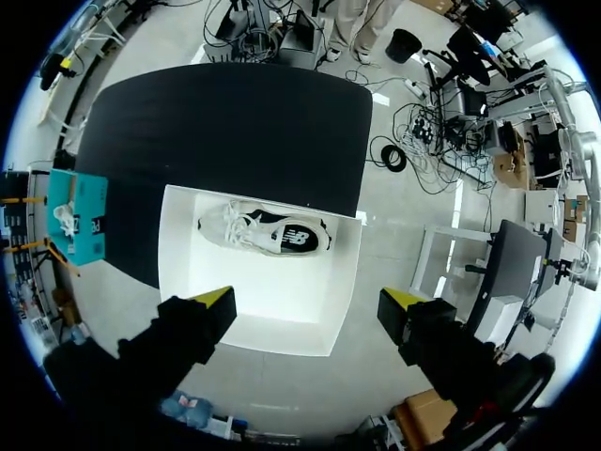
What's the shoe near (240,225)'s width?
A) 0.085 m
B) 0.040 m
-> A
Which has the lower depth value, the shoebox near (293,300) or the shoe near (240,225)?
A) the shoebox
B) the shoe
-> B
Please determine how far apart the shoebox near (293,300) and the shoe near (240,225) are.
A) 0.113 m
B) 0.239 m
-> B
